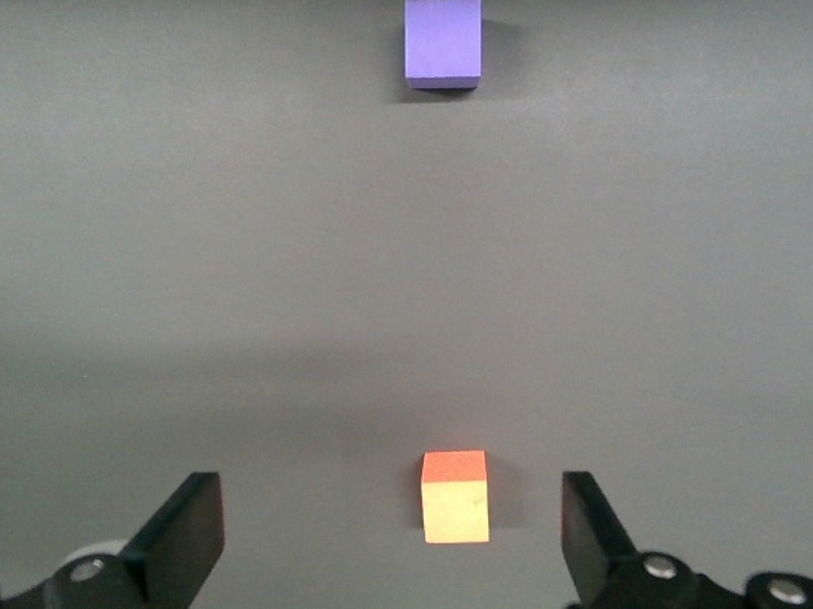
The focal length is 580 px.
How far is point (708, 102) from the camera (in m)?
0.510
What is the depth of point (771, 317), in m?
0.541
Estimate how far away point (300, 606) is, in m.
0.633
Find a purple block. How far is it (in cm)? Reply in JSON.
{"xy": [442, 27], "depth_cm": 46.1}
